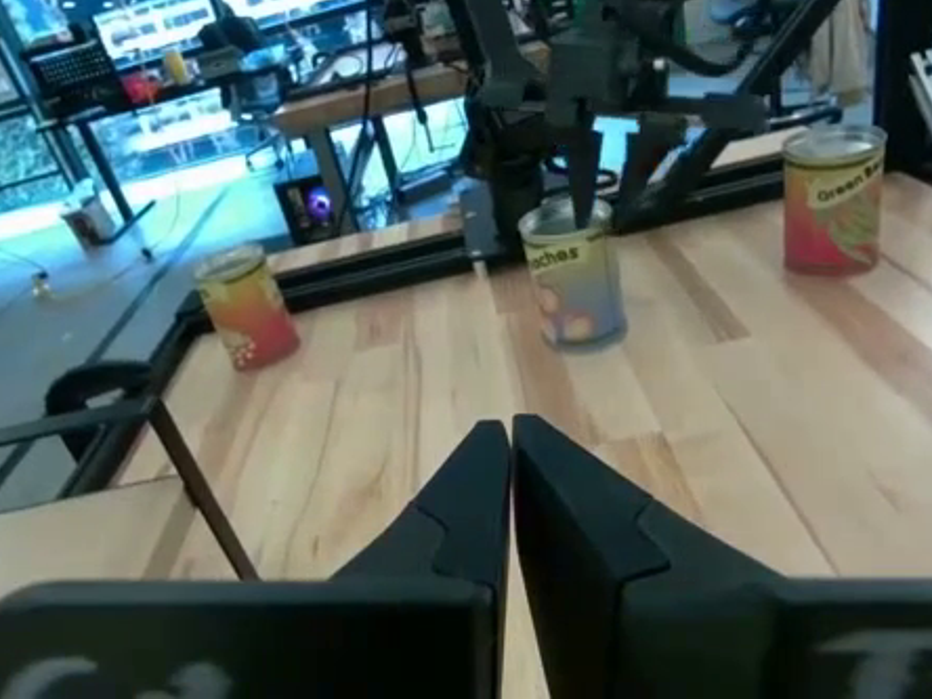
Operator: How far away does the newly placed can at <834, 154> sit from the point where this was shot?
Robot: Seen from the camera, the newly placed can at <834, 154> lies at a depth of 47.7 cm.
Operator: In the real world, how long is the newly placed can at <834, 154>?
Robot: The physical length of the newly placed can at <834, 154> comes to roughly 10.9 cm.
